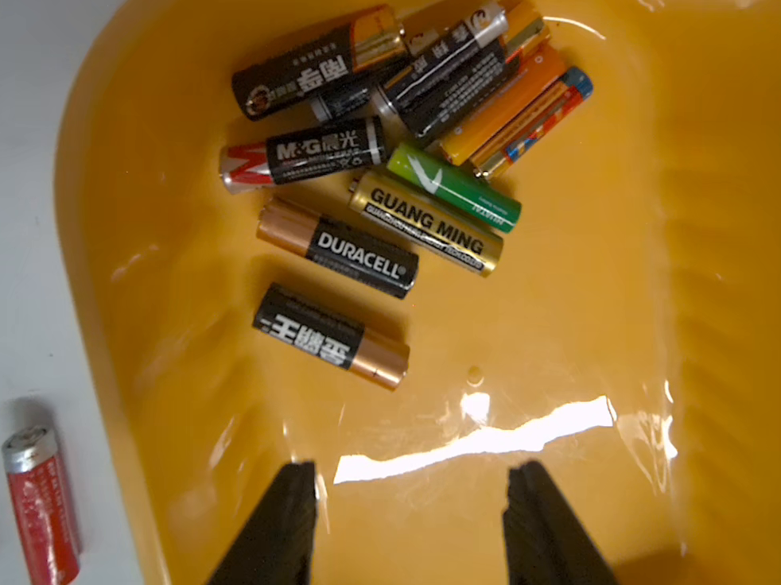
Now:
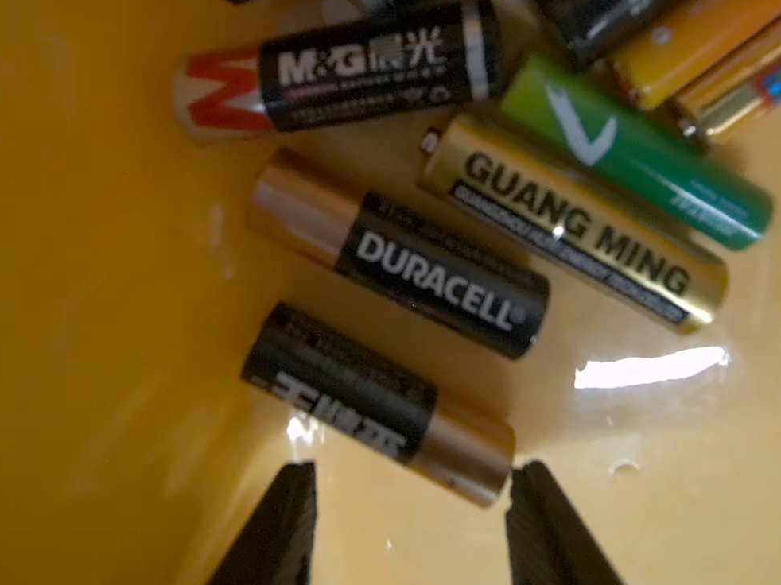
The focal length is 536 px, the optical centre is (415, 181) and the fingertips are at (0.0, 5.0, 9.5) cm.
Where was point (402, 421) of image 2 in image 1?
[346, 339]
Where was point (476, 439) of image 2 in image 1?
[385, 349]
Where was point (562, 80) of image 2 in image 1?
[415, 153]
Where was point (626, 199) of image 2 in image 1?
[450, 208]
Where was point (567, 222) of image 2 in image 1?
[422, 221]
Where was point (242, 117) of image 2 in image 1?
[257, 177]
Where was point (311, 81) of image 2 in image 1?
[293, 157]
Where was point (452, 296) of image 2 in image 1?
[368, 263]
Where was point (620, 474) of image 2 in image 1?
[462, 361]
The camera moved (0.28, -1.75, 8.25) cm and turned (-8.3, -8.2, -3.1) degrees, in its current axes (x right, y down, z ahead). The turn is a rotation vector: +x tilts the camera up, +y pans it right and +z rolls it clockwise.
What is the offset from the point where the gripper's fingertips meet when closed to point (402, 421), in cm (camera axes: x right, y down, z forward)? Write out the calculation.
Match in image 1: (346, 339)
Lens distortion: small
With the camera's turn undone = (346, 339) rotated by (8.3, 8.2, 3.1) degrees = (418, 255)
Parallax in y = 255 − 421 = -166 px
Pixels from centre = 255 − 181 = 74 px
Depth = (focal length × move down − pixels from centre × move ahead) ÷ parallax = (536 × (-1.75) − 74 × 8.25) ÷ (-166) = (-938 − 610.5) ÷ (-166) = -1548.5 ÷ (-166) = 9.3 cm
Right of the camera ≈ -0.2 cm
Down from the camera ≈ 3.9 cm
From the fingertips = (right, down, depth) − fingertips = (-0.2, 3.9, 9.3) − (0.0, 5.0, 9.5) = (-0.2, -1.1, -0.2) cm
If I closed now, would that point be between the fingertips? maybe
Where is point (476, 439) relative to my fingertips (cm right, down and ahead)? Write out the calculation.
Match in image 1: (385, 349)
Lens distortion: small
With the camera's turn undone = (385, 349) rotated by (8.3, 8.2, 3.1) degrees = (455, 267)
Parallax in y = 267 − 439 = -172 px
Pixels from centre = 267 − 181 = 86 px
Depth = (focal length × move down − pixels from centre × move ahead) ÷ parallax = (536 × (-1.75) − 86 × 8.25) ÷ (-172) = (-938 − 709.5) ÷ (-172) = -1647.5 ÷ (-172) = 9.6 cm
Right of the camera ≈ 1.1 cm
Down from the camera ≈ 4.3 cm
From the fingertips = (right, down, depth) − fingertips = (1.1, 4.3, 9.6) − (0.0, 5.0, 9.5) = (1.1, -0.7, 0.1) cm
If I closed now, would that point be between the fingertips? yes
